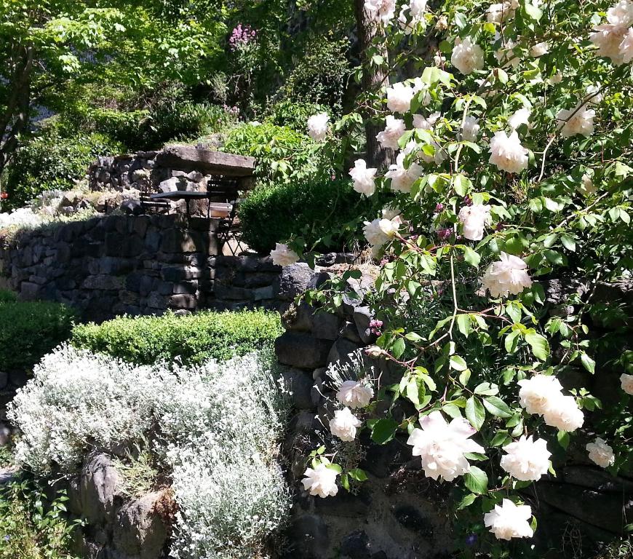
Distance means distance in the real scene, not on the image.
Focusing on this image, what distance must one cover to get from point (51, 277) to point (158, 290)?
2811 millimetres

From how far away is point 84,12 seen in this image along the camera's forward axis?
1152 centimetres

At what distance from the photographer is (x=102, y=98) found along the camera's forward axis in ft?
54.1

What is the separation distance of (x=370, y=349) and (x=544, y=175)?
59.2 inches

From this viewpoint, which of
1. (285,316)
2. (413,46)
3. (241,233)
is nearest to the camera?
(413,46)

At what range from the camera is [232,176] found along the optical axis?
28.3 feet

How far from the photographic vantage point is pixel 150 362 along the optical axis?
5.10m

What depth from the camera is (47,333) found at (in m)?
7.06

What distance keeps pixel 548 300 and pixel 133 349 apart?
3429 millimetres

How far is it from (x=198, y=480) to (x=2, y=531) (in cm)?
197

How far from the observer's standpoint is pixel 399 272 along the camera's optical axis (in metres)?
2.04

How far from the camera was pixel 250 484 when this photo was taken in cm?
313

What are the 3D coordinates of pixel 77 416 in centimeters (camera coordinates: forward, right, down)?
(443, -165, 95)

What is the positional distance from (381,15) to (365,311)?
135 cm

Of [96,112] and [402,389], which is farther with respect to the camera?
[96,112]

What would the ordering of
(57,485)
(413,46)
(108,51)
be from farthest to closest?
(108,51) > (57,485) > (413,46)

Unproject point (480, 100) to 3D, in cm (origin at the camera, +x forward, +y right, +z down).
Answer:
(219, 56, -61)

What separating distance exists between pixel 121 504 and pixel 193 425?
0.61m

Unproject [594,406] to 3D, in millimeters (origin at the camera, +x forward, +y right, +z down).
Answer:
(2305, 1000, 456)

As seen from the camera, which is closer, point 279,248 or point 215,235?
point 279,248

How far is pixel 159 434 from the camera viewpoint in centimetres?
401

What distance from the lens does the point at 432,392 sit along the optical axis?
2520 millimetres

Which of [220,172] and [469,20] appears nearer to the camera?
[469,20]
